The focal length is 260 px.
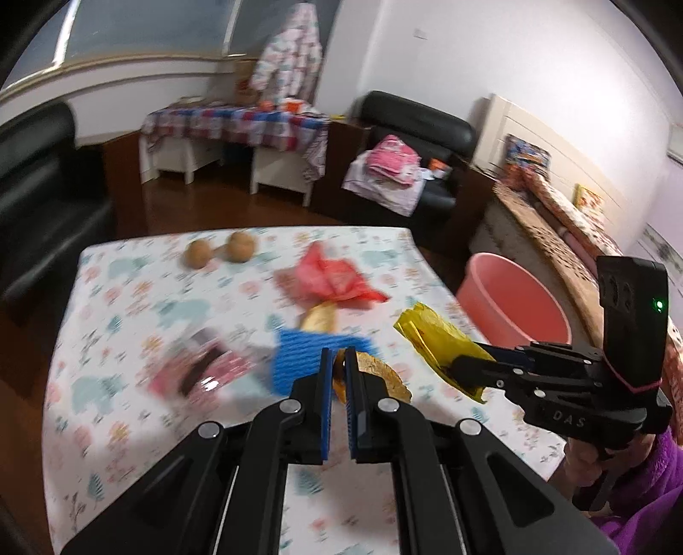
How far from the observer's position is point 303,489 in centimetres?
14.7

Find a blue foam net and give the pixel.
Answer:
[299, 359]

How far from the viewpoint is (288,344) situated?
20.3 cm

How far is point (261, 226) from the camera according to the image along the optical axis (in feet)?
4.161

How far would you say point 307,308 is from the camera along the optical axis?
0.920ft

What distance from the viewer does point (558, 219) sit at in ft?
2.980

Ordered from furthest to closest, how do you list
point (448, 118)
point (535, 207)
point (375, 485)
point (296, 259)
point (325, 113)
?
point (325, 113), point (448, 118), point (535, 207), point (296, 259), point (375, 485)

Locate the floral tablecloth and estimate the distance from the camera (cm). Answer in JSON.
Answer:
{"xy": [128, 298], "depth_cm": 22.2}

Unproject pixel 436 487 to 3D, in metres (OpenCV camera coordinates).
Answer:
(0.022, 0.046, 0.045)

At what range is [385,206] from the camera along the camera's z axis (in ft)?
4.117

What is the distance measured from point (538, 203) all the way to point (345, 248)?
1372 millimetres

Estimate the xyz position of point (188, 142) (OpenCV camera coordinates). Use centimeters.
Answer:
(-96.7, -94.0, 128.4)

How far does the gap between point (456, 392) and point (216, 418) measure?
0.226m

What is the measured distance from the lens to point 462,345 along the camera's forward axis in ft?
0.556

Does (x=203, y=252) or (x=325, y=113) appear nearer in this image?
(x=203, y=252)

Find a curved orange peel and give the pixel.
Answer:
[384,376]

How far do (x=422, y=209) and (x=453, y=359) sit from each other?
122.8 cm

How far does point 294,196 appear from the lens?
1576 mm

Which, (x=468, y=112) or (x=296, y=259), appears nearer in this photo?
(x=296, y=259)

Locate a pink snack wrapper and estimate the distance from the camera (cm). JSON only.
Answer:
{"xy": [201, 372], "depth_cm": 16.5}

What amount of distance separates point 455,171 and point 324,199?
0.762 m

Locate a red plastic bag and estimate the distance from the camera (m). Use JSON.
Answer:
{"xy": [329, 277], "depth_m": 0.290}
